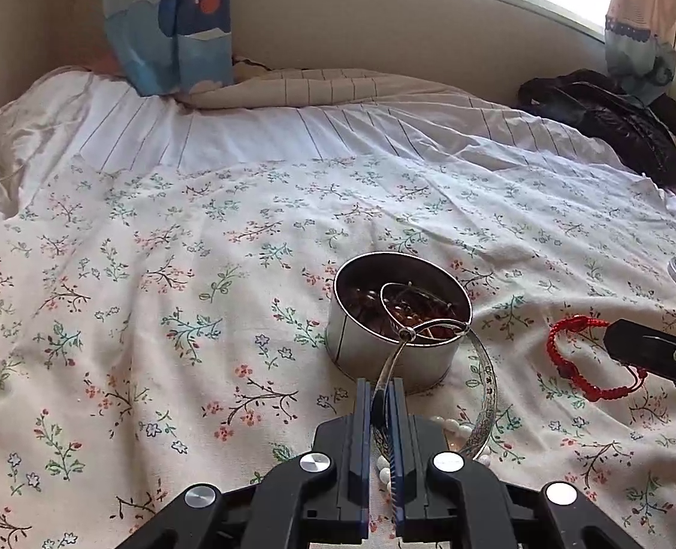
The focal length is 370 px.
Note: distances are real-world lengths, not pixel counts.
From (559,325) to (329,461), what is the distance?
9.91 inches

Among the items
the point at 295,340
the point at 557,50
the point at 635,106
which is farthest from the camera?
the point at 557,50

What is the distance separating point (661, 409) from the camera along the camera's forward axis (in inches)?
7.95

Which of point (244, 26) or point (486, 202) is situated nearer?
point (486, 202)

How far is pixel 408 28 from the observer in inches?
35.91

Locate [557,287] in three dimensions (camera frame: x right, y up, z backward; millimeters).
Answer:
(204, -10, -302)

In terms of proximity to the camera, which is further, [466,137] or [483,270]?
[466,137]

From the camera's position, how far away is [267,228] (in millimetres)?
367

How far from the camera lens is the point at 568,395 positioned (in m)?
0.225

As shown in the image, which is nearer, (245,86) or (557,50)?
(245,86)

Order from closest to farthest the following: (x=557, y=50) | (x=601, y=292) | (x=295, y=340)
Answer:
(x=295, y=340) → (x=601, y=292) → (x=557, y=50)

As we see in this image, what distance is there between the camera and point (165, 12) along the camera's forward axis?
0.633 metres

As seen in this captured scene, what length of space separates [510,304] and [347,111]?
2.051ft

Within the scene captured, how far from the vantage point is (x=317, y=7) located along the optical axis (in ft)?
2.804

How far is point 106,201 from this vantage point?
0.449 metres

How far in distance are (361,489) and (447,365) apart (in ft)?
0.602

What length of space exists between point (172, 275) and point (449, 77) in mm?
1056

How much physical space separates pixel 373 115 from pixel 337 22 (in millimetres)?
420

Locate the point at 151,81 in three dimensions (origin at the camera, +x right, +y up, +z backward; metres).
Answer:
(-0.441, 0.449, -0.697)

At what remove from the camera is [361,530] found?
2.48 inches

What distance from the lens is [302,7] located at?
2.788 feet

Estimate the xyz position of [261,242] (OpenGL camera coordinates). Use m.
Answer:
(-0.072, 0.031, -0.344)

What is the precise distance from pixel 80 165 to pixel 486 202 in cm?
60.7
